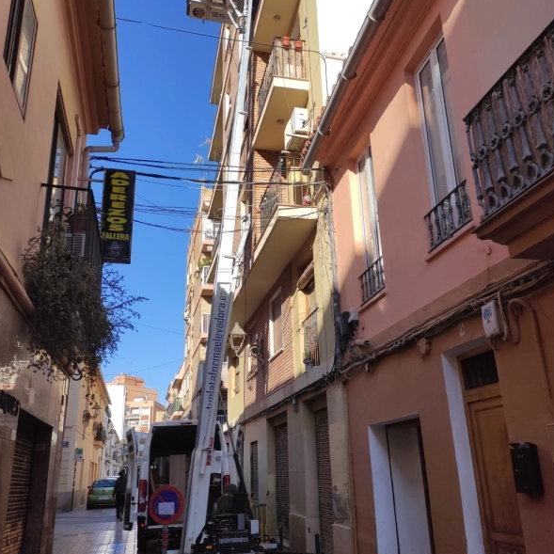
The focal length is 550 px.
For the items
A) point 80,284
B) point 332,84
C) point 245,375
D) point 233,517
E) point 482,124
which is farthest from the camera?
point 245,375

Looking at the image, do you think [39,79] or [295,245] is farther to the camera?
[295,245]

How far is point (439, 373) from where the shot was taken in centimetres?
619

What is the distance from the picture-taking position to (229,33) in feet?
63.6

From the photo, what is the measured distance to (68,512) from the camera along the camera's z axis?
24.7 meters

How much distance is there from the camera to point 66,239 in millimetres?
7320

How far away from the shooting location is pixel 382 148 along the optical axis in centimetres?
803

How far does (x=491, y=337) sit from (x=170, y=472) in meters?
13.0

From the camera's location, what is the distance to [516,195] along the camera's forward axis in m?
4.02

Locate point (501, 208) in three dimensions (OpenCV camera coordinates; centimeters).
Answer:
(169, -51, 414)

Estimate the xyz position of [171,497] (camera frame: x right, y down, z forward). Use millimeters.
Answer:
(-1393, 2912, 7306)

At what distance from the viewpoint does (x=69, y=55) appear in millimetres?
8465

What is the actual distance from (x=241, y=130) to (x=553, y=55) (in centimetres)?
780

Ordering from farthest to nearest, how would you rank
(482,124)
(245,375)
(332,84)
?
(245,375), (332,84), (482,124)

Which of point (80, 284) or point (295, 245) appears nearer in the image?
point (80, 284)

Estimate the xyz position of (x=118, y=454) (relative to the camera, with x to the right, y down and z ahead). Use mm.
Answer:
(-21513, 24065, 74771)

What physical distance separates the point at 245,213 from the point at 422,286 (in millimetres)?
9879

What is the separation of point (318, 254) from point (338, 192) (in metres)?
1.40

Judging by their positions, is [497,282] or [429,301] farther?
[429,301]

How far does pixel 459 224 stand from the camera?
6.02 metres

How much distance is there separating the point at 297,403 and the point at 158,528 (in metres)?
4.08

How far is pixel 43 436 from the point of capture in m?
8.20

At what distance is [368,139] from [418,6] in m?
2.35
